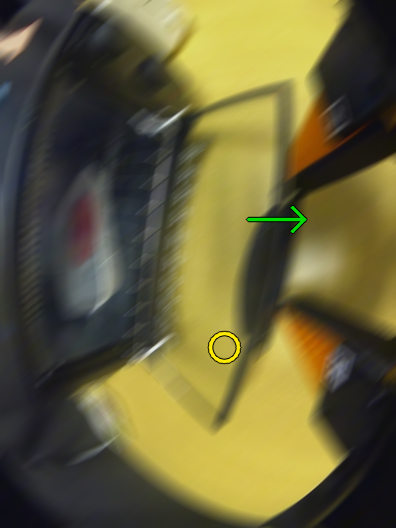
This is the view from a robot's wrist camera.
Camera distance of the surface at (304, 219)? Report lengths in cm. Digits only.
14.0
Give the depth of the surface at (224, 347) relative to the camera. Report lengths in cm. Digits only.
19.1
